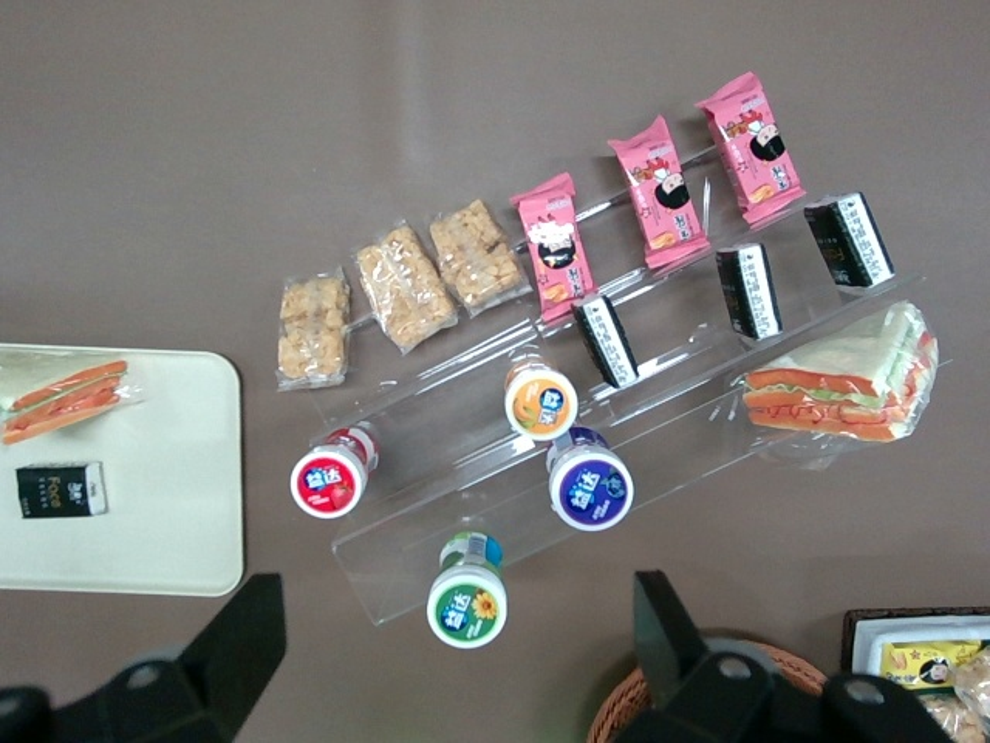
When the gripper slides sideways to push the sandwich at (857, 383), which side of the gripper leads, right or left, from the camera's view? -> Right.
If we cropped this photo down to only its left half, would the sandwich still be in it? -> No.
